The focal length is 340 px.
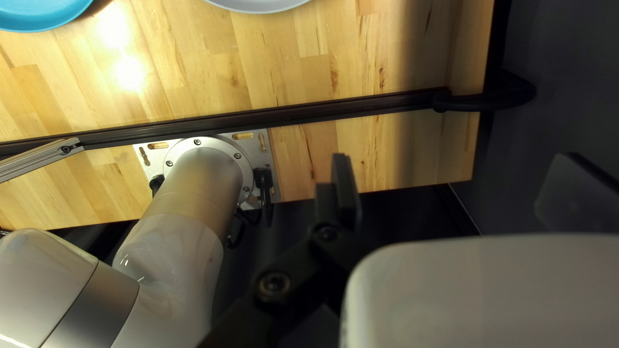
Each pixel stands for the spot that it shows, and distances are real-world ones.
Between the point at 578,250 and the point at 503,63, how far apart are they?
20.77 inches

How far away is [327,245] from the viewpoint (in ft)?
0.323

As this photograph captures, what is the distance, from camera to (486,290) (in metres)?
0.067

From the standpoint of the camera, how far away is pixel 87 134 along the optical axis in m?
0.461

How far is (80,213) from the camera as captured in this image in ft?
1.765

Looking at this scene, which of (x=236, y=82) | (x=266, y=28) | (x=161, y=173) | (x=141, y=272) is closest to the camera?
(x=141, y=272)

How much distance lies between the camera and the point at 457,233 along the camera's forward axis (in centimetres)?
62.2

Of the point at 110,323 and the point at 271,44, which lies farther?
the point at 271,44

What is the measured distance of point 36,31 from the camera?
0.378 metres

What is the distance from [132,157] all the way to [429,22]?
426mm

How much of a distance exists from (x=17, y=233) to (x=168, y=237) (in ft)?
0.358

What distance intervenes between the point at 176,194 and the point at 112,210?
240mm

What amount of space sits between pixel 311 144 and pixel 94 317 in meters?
0.318

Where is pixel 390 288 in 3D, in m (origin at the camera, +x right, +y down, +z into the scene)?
(0.017, 0.024, 0.069)

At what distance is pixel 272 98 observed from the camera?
44.1 cm

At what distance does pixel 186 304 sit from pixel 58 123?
1.131 feet

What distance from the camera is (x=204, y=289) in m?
0.296

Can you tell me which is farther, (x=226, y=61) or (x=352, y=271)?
(x=226, y=61)

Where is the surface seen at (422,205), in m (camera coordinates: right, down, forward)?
(0.222, 0.064, 0.657)

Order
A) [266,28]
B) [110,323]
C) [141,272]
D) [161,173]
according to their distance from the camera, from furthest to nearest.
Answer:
1. [161,173]
2. [266,28]
3. [141,272]
4. [110,323]

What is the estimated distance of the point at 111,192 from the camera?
51.8 centimetres

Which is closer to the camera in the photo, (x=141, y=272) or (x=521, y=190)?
(x=141, y=272)

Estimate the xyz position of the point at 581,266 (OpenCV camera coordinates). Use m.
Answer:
(0.057, 0.020, 0.071)
